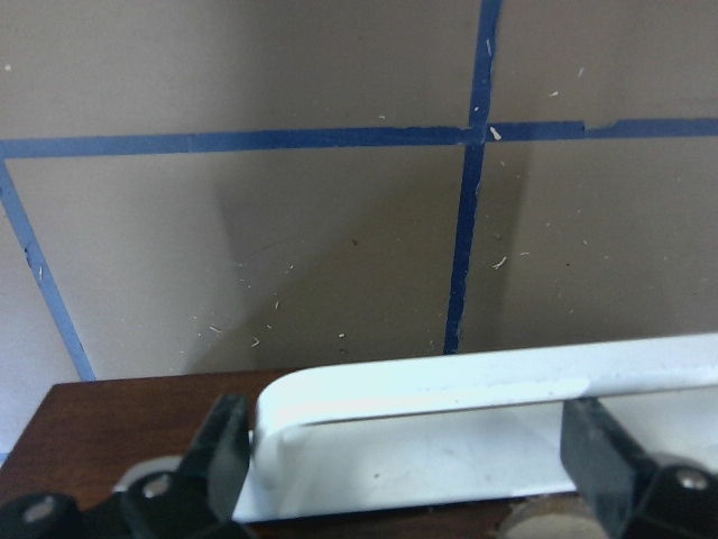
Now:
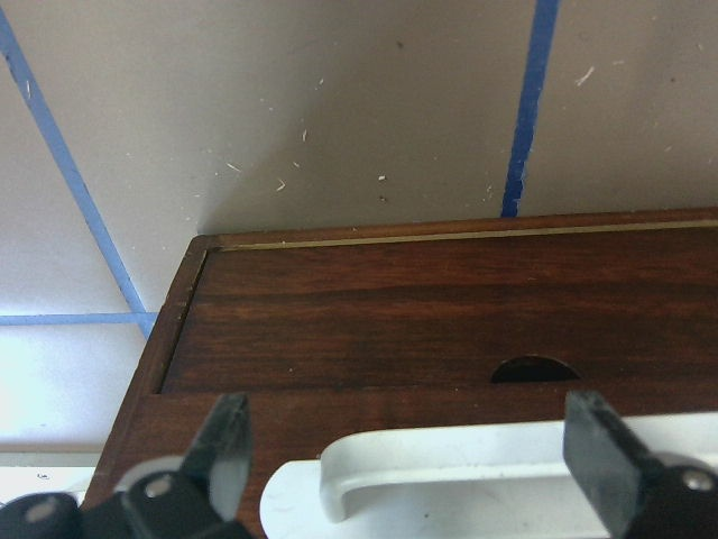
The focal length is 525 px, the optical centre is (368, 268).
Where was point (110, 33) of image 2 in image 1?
[117, 234]
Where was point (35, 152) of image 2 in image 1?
[39, 319]
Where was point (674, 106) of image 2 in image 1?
[572, 282]
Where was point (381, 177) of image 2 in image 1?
[342, 335]
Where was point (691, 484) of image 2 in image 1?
on the gripper
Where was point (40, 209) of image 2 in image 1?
[37, 364]
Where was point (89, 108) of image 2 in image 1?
[92, 286]
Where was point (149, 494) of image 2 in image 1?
on the gripper
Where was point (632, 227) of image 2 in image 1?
hidden
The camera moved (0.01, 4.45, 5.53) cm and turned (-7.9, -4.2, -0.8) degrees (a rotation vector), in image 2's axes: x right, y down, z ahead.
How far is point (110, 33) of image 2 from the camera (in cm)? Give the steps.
In image 1: (117, 234)
Lens distortion: small
Without the rotation = (117, 234) rotated by (7.9, 4.2, 0.8) degrees = (160, 159)
Disparity in y = 159 - 33 = 126 px
Pixels from centre = 159 - 268 = -109 px
Depth = (focal length · move down - pixels from centre · move ahead) / disparity = (525 · 4.45 - (-109) · 5.53) / 126 = (2336.25 - (-602.77)) / 126 = 2939.02 / 126 = 23.3 cm
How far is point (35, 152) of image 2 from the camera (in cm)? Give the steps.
In image 1: (39, 319)
Lens distortion: small
Without the rotation = (39, 319) rotated by (7.9, 4.2, 0.8) degrees = (91, 242)
Disparity in y = 242 - 152 = 90 px
Pixels from centre = 242 - 268 = -26 px
Depth = (focal length · move down - pixels from centre · move ahead) / disparity = (525 · 4.45 - (-26) · 5.53) / 90 = (2336.25 - (-143.78)) / 90 = 2480.03 / 90 = 27.6 cm
